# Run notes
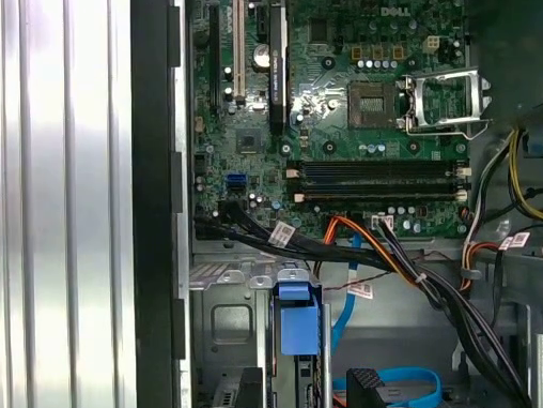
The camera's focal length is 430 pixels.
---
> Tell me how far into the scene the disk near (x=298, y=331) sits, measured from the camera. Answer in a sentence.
The estimated depth of the disk near (x=298, y=331) from the camera is 23.2 cm.
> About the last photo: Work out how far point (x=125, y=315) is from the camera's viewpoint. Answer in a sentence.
Point (x=125, y=315) lies at roughly 38.9 cm from the camera.
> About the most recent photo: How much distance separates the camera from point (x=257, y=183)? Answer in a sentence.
The camera is separated from point (x=257, y=183) by 37.6 cm.
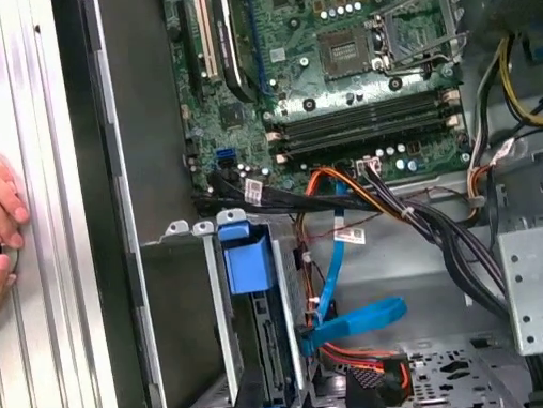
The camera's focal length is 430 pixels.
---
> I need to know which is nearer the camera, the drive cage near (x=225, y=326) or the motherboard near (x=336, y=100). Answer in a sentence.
Measured from the camera, the closer of the drive cage near (x=225, y=326) and the motherboard near (x=336, y=100) is the drive cage.
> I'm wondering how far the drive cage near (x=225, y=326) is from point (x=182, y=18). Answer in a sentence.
The straight-line distance between point (x=182, y=18) and the drive cage near (x=225, y=326) is 29.6 cm.
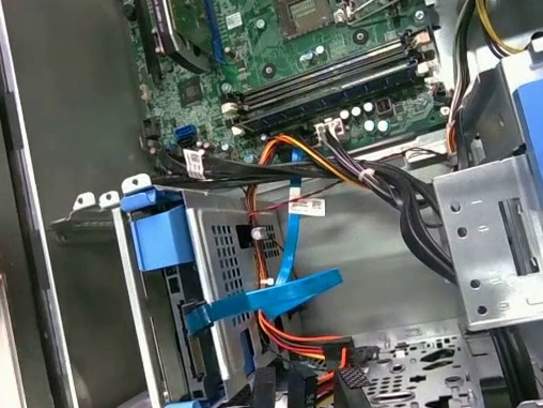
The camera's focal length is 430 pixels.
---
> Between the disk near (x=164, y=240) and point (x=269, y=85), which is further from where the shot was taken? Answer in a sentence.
Of point (x=269, y=85) and the disk near (x=164, y=240), the more remote from the camera is point (x=269, y=85).
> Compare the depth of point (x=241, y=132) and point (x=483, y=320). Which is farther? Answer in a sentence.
From the camera's viewpoint, the farther of point (x=241, y=132) and point (x=483, y=320) is point (x=241, y=132).
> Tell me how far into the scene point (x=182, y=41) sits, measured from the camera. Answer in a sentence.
The picture puts point (x=182, y=41) at a depth of 31.0 cm.
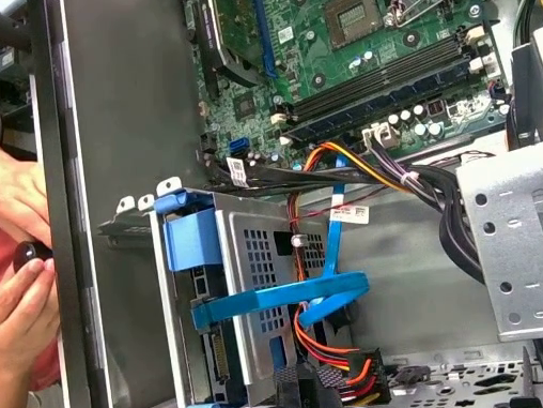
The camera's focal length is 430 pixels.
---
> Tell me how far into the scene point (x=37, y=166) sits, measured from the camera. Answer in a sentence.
Point (x=37, y=166) appears at a camera distance of 54.3 cm.
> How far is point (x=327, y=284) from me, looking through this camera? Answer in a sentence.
From where the picture was taken, point (x=327, y=284) is about 16.9 cm away.
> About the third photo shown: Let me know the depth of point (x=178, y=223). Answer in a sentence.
The distance from the camera to point (x=178, y=223) is 21.6 cm.
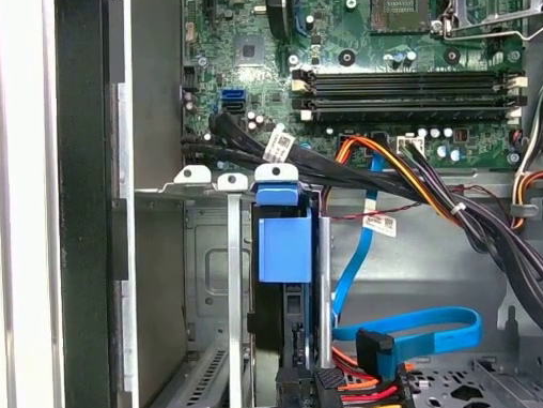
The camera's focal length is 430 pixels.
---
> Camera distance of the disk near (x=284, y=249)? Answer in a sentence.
The camera sees the disk near (x=284, y=249) at a depth of 17.2 cm.
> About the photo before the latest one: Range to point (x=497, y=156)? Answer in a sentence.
Seen from the camera, point (x=497, y=156) lies at a depth of 14.2 cm.
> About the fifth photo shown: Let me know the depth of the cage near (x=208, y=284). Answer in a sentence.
From where the picture was taken, the cage near (x=208, y=284) is about 32.8 cm away.
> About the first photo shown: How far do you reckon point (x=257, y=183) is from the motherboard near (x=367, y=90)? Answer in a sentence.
Measured point to point, point (x=257, y=183) and the motherboard near (x=367, y=90) are 12.9 cm apart.
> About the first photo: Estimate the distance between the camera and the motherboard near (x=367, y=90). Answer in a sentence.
Judging by eye, the motherboard near (x=367, y=90) is 38.1 cm from the camera.
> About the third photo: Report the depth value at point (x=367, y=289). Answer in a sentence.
The depth of point (x=367, y=289) is 33.2 cm.
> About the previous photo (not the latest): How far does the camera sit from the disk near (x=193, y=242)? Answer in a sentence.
The estimated depth of the disk near (x=193, y=242) from the camera is 21.4 cm.
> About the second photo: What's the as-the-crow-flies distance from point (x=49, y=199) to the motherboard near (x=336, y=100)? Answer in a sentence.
The segment joining point (x=49, y=199) and the motherboard near (x=336, y=100) has a length of 32.1 cm.
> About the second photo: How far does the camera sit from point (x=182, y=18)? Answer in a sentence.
Point (x=182, y=18) has a depth from the camera of 40.3 cm.
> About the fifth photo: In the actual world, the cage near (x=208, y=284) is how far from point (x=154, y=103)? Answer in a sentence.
The direct distance between the cage near (x=208, y=284) and point (x=154, y=103) works out to 14.3 cm.
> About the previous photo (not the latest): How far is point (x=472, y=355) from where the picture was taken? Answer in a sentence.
The picture puts point (x=472, y=355) at a depth of 28.2 cm.
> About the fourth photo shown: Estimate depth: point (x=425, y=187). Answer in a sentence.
The depth of point (x=425, y=187) is 23.8 cm.
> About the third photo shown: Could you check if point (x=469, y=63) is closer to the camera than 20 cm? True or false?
False
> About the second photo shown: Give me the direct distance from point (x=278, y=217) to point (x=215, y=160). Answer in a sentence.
The vector from point (x=278, y=217) to point (x=215, y=160) has a length of 10.9 cm.
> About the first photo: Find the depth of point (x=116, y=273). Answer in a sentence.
In camera coordinates, point (x=116, y=273) has a depth of 39.2 cm.
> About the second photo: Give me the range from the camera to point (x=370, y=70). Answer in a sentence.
Measured from the camera, point (x=370, y=70) is 37.0 cm away.
